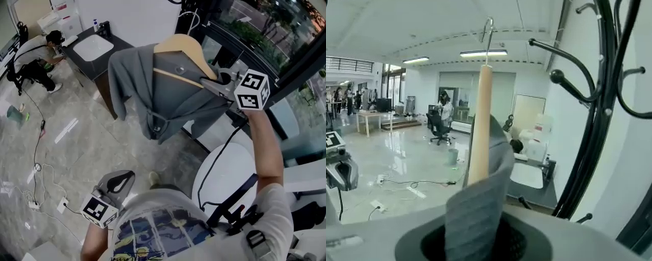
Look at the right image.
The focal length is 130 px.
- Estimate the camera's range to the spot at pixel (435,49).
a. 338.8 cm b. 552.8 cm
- a.
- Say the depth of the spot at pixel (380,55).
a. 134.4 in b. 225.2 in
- a.
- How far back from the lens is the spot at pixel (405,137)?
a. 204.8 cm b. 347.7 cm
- b.
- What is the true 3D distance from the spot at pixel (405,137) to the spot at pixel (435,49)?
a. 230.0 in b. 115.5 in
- b.
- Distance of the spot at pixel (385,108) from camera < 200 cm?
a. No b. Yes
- a.
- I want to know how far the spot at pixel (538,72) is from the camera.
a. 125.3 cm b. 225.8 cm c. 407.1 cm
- c.
